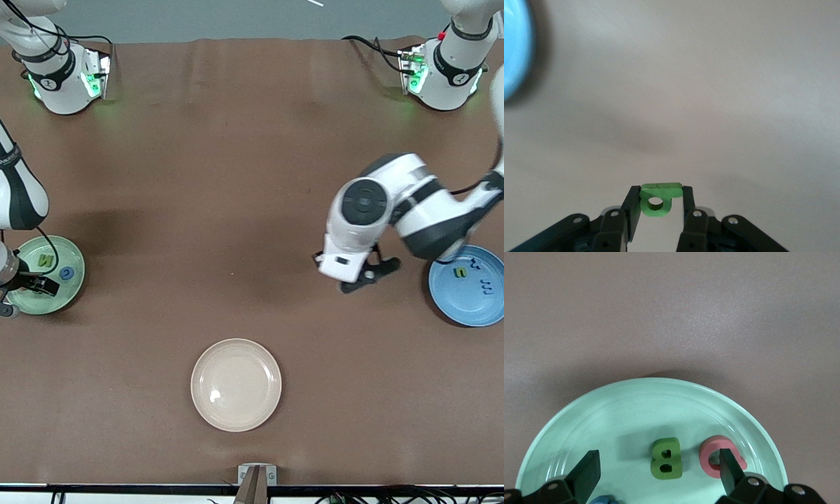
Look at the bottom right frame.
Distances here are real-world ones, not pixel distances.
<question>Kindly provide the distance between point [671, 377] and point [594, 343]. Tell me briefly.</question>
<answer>Around 2.6 inches.</answer>
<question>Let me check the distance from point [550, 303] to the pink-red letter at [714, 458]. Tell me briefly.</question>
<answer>approx 6.9 inches</answer>
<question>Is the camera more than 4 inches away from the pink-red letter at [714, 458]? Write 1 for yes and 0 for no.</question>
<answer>1</answer>
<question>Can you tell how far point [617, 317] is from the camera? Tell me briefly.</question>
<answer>About 6.1 inches.</answer>
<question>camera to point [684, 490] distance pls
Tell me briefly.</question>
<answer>Roughly 6.7 inches.</answer>
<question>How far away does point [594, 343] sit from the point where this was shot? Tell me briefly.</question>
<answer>Depth: 6.2 inches.</answer>
